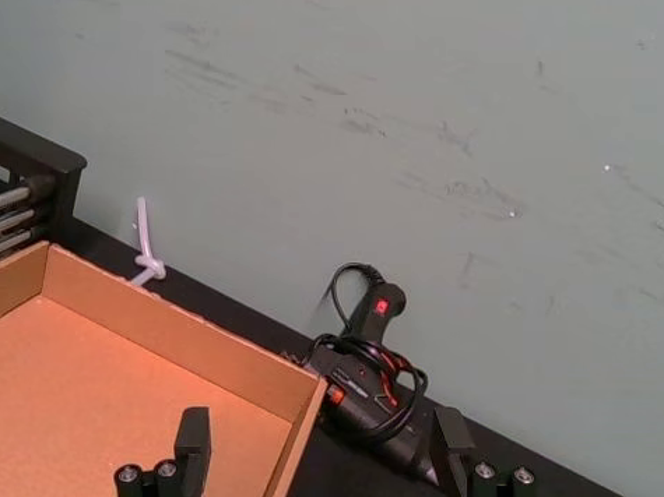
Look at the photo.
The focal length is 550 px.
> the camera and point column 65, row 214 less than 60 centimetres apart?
yes
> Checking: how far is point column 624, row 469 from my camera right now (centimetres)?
41 centimetres
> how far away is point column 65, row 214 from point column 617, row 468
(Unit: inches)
17 inches
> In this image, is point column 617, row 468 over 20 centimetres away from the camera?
yes
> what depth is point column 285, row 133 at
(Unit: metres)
0.39 metres
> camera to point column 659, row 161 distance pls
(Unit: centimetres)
34 centimetres
